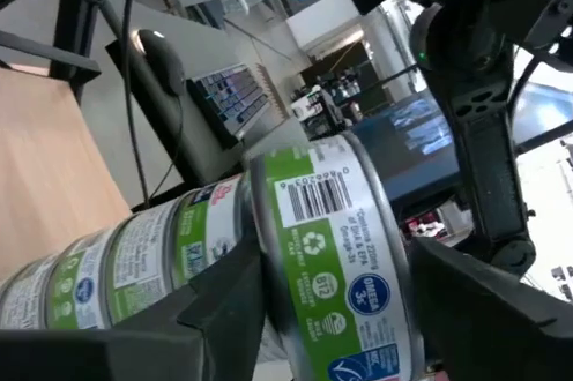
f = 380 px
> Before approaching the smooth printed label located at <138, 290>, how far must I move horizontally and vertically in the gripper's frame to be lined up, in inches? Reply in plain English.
In the gripper frame, pointing the fingers straight at the smooth printed label located at <138, 290> calls for a shift of 3.0in to the left and 1.1in down.
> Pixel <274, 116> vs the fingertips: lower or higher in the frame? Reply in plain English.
In the frame, pixel <274, 116> appears higher than the fingertips.
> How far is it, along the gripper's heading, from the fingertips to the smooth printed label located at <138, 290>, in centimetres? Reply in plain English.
Depth-wise, along the approach, the smooth printed label located at <138, 290> lies in front of the fingers by 2.1cm.
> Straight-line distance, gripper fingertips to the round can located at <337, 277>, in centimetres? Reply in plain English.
The round can located at <337, 277> sits 1.5cm from the gripper's fingertips.
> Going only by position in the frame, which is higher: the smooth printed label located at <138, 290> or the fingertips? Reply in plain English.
In the frame, the fingertips appear higher than the smooth printed label located at <138, 290>.
